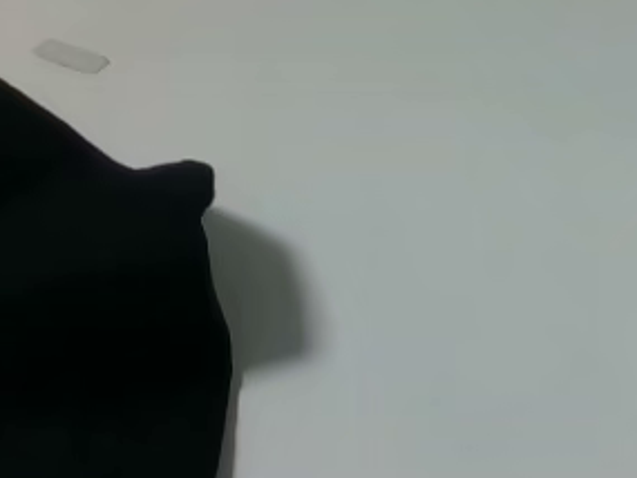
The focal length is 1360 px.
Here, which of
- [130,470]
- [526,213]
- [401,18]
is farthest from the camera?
[401,18]

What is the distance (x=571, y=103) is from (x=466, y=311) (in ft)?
0.375

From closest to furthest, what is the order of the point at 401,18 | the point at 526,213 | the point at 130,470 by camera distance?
the point at 130,470, the point at 526,213, the point at 401,18

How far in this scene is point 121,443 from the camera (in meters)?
0.437

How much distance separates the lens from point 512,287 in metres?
0.478

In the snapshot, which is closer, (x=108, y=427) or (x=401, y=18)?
(x=108, y=427)

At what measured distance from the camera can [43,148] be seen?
511 millimetres

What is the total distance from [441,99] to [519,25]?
5.6 centimetres

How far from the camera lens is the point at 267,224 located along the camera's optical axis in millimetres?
505

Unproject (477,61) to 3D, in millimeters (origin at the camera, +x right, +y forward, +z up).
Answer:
(65, 558, 74)

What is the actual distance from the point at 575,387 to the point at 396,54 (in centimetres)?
17.9

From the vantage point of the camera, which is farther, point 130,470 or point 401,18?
point 401,18

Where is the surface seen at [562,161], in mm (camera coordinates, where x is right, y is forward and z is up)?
(93, 516, 30)

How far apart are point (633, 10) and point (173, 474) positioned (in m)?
0.286

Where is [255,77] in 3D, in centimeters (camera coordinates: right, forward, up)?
(-2.5, 55.9, 6.6)

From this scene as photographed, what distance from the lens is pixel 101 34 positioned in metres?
0.582

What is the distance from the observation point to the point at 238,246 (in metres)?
0.499

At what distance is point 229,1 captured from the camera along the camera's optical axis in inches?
23.30

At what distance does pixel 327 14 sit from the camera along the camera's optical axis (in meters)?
0.583

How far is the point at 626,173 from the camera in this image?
0.510 metres

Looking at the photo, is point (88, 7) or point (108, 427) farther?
point (88, 7)

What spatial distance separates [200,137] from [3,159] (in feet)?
0.245

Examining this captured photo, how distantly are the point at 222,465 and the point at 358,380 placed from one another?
5.3 cm
